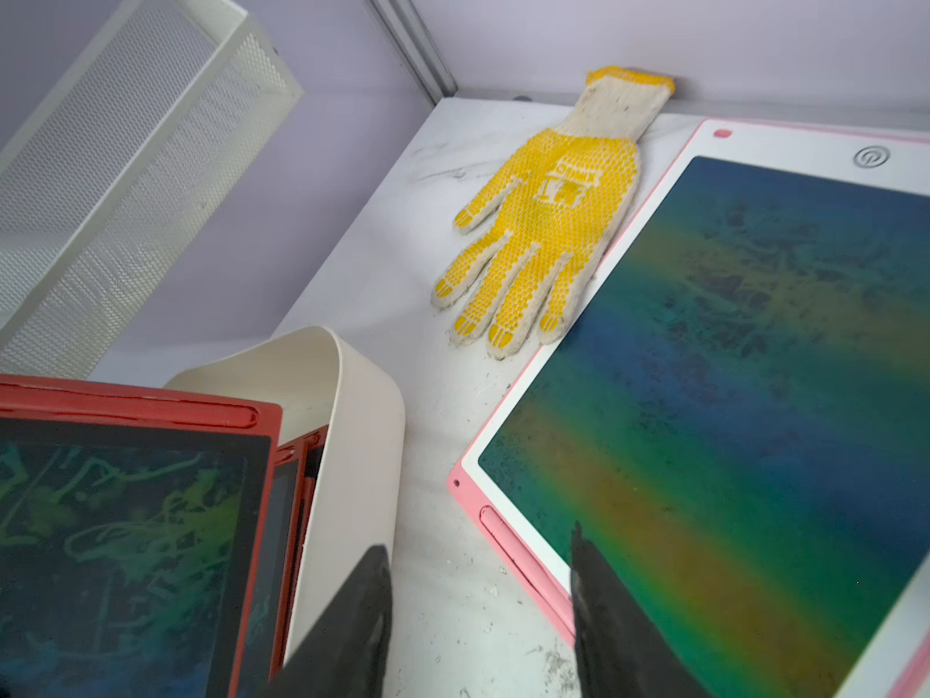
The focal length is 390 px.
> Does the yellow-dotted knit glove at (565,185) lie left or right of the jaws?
right
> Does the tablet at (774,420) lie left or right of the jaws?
right
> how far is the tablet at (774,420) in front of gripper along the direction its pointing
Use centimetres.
8.5 cm
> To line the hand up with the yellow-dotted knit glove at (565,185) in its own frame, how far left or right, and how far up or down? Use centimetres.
right: 6.6 cm; up: 5.4 cm
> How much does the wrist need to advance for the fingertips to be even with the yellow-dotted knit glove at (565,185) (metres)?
0.254 m
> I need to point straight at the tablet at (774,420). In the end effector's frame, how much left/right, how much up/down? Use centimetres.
right: 13.7 cm; down: 2.3 cm
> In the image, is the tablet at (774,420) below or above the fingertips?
above
